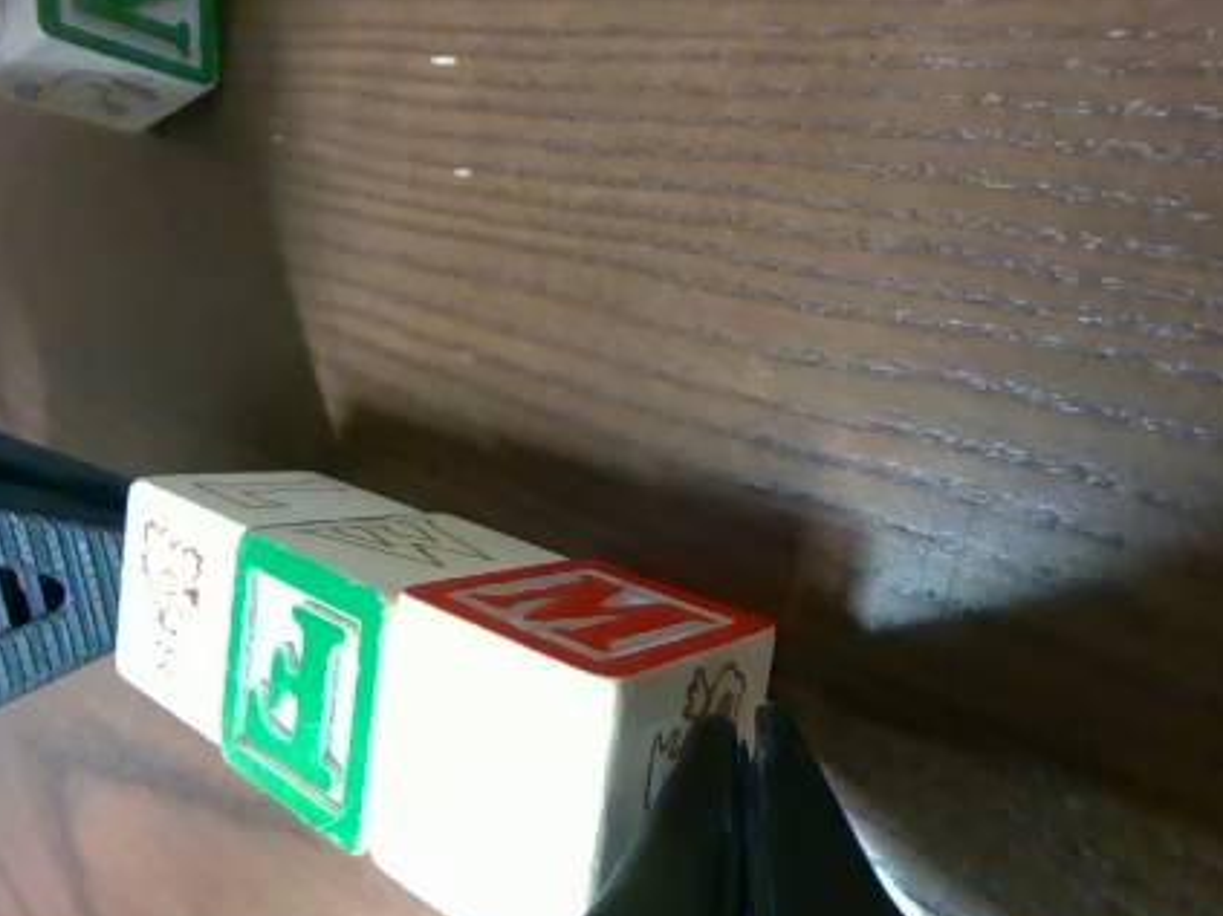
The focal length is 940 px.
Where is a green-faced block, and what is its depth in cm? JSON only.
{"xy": [305, 611], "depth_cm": 10.5}
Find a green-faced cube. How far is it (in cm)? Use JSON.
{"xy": [91, 1], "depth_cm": 15.5}
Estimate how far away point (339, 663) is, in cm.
10.1
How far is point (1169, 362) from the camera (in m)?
0.082
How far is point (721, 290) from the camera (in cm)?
10.9
